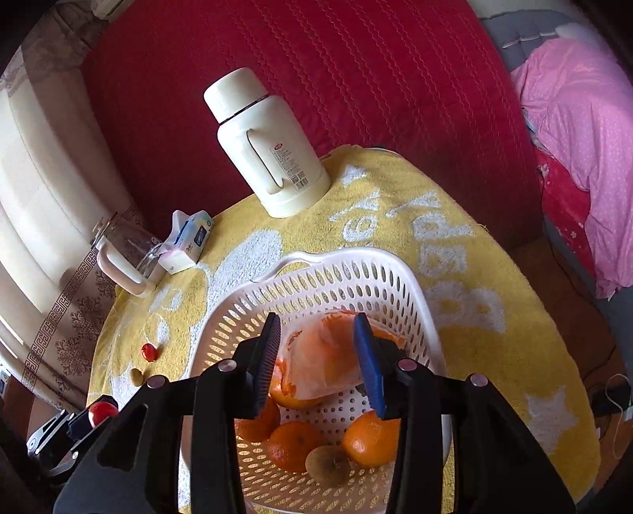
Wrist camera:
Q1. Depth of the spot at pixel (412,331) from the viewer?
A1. approximately 13.2 cm

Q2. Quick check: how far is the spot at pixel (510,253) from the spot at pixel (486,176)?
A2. approximately 40.3 cm

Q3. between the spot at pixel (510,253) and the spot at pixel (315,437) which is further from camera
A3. the spot at pixel (510,253)

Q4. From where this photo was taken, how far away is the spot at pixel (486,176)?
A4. approximately 72.4 cm

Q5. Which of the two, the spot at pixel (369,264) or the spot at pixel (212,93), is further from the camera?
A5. the spot at pixel (212,93)

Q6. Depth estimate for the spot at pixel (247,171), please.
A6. approximately 33.7 cm

